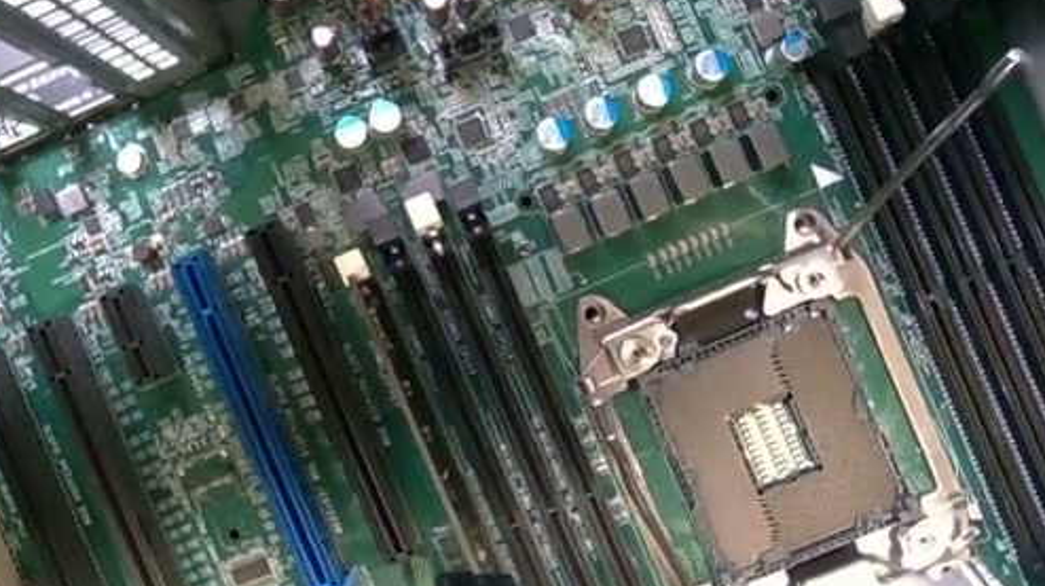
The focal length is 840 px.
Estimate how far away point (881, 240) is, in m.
0.207
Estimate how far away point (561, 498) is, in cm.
21.1
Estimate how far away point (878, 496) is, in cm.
20.6
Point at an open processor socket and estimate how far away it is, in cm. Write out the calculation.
Position in the image: (768, 443)
Opposite edges: (637, 511), (922, 392)
Size in the image = √((922 − 637)² + (511 − 392)²) = 309 px
Physical size ≈ 7.7 cm
Distance = focal length × physical size / size in the image = 840 × 7.7 / 309 = 20.9 cm
